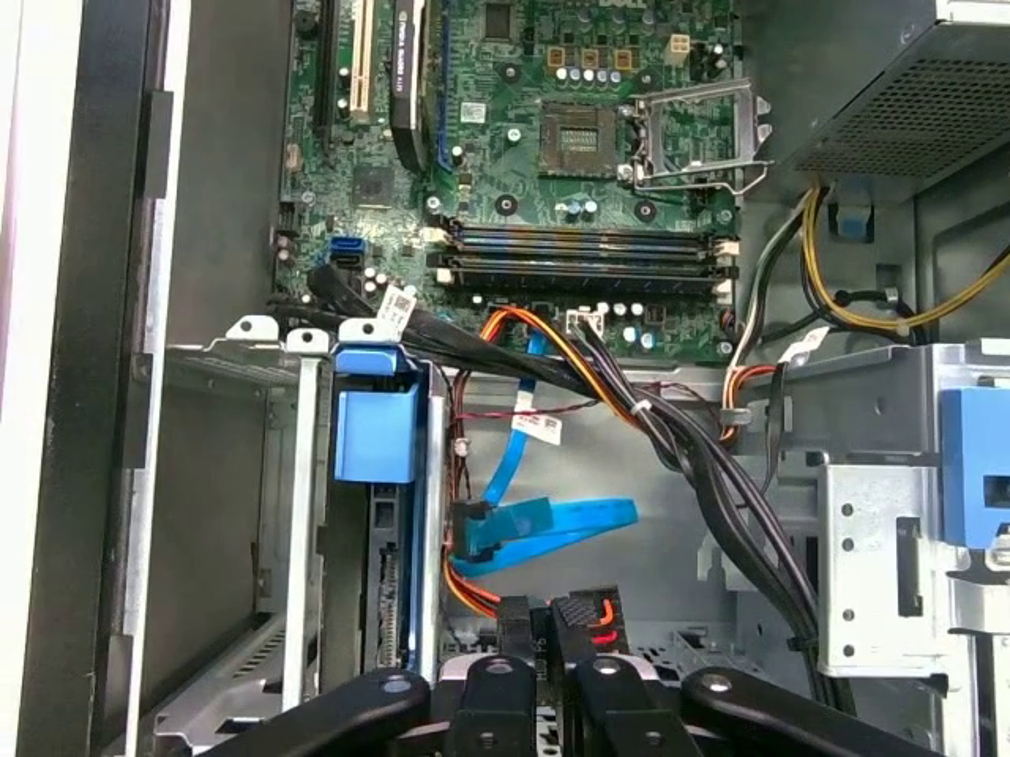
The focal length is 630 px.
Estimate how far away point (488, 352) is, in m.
0.264
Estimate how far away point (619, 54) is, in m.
0.336
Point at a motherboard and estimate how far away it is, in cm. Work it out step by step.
Location: (464, 133)
Opposite edges: (283, 175), (729, 182)
Size in pixels = sqrt((729 - 283)**2 + (182 - 175)**2) = 446 px
Actual size ~ 23.7 cm
Depth = focal length * actual size / size in pixels = 630 * 23.7 / 446 = 33.5 cm
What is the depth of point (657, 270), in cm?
31.8
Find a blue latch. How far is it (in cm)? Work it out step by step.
Location: (972, 413)
Opposite edges: (974, 388), (974, 548)
Size in pixels = 548 - 388 = 160 px
Actual size ~ 4.5 cm
Depth = focal length * actual size / size in pixels = 630 * 4.5 / 160 = 17.7 cm
